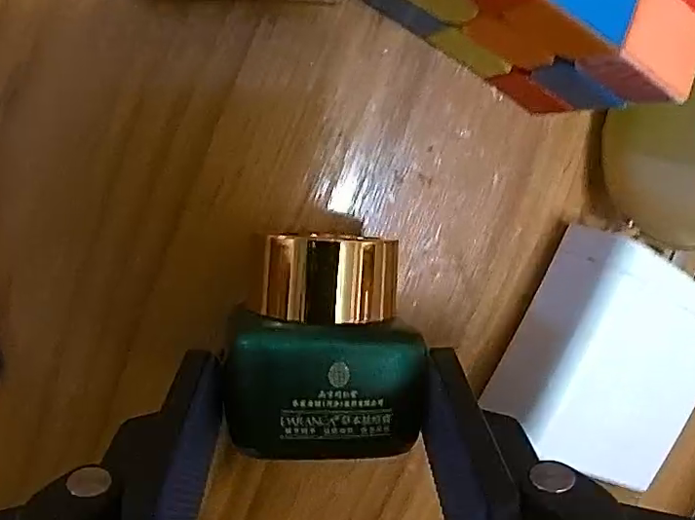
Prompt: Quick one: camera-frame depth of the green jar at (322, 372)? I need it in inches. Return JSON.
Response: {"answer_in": 4.1}

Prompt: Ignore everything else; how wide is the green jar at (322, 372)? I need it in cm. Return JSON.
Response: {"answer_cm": 3.7}

